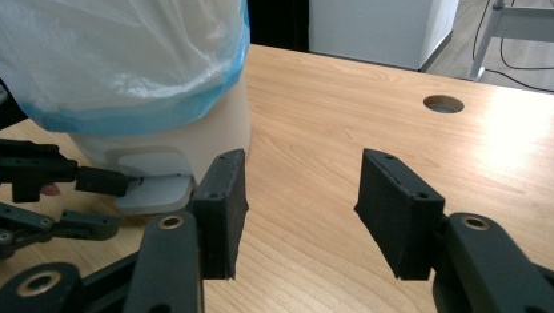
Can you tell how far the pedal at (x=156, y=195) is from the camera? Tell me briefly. In this image, the depth of the pedal at (x=156, y=195) is roughly 274 mm.
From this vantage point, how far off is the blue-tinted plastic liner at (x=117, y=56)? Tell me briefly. In this image, the depth of the blue-tinted plastic liner at (x=117, y=56) is roughly 191 mm.
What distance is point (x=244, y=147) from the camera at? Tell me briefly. The distance between the lens and point (x=244, y=147) is 327 mm.
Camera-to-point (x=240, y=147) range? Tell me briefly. The distance between the lens and point (x=240, y=147) is 316 mm.
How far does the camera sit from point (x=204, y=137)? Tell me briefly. The distance between the lens and point (x=204, y=137) is 266 mm.
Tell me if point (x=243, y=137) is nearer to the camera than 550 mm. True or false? true
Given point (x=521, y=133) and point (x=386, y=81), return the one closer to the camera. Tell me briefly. Of point (x=521, y=133) and point (x=386, y=81), nearest the camera position is point (x=521, y=133).
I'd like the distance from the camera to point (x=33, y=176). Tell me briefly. The z-distance from the camera to point (x=33, y=176) is 227 mm.
